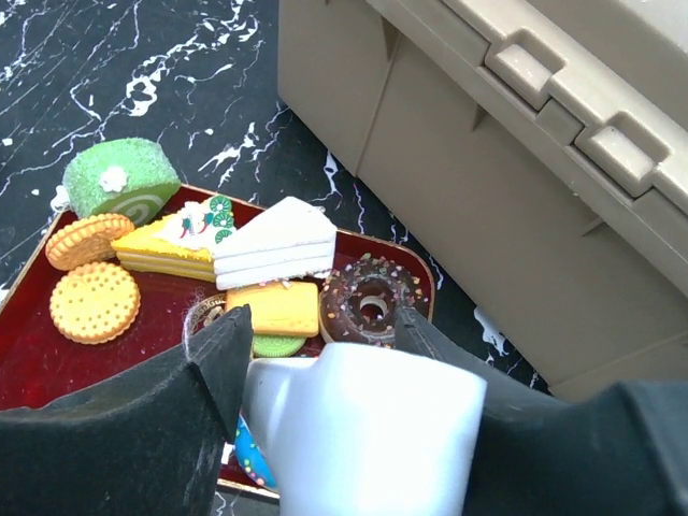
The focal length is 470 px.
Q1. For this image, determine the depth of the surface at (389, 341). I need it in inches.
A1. 10.8 in, roughly.

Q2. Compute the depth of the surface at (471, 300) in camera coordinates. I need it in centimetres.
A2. 33.5 cm.

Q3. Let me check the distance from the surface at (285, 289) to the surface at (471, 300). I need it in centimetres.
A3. Roughly 13.7 cm.

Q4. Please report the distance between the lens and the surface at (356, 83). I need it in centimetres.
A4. Estimated at 29.3 cm.

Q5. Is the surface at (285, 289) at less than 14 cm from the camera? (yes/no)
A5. no

